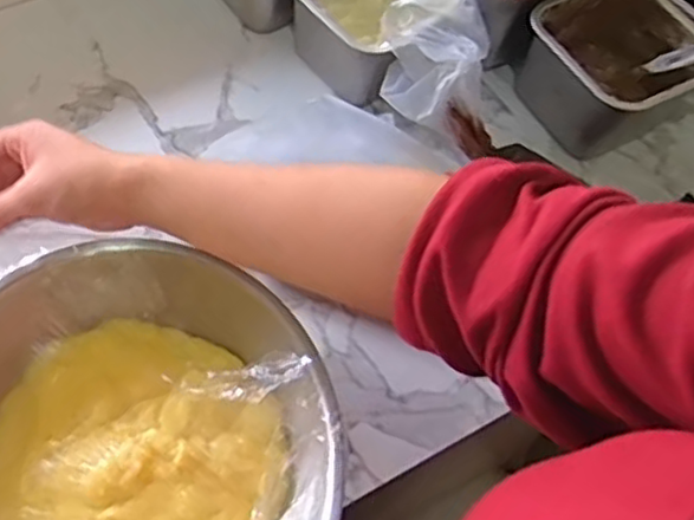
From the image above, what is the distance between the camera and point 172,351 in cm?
49.4

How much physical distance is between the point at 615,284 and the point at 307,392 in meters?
0.193

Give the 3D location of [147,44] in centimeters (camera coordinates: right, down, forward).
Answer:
(-18.4, -19.7, 66.1)

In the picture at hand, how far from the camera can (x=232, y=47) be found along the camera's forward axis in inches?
26.29

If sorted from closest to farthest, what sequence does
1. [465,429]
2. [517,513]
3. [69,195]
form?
[517,513], [69,195], [465,429]

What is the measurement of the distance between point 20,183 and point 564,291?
12.44 inches

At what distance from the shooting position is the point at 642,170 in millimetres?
651

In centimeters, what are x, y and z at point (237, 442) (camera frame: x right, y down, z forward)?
(-6.8, 10.4, 46.9)

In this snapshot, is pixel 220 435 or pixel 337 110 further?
pixel 337 110

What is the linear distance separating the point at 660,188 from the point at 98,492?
0.474 meters

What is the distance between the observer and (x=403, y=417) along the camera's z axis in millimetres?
546

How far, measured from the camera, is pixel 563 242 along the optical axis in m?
0.340

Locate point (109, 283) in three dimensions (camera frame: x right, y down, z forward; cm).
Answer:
(-15.3, 1.4, 48.0)

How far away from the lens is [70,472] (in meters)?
0.449

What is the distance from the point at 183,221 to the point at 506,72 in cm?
36.2

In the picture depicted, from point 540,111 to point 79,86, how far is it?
393 millimetres

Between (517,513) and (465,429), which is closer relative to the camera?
(517,513)

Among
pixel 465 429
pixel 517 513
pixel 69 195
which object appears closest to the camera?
pixel 517 513

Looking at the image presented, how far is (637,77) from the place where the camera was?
24.96 inches

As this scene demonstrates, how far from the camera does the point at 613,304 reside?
0.317 meters

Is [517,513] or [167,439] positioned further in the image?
[167,439]

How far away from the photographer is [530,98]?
0.653m
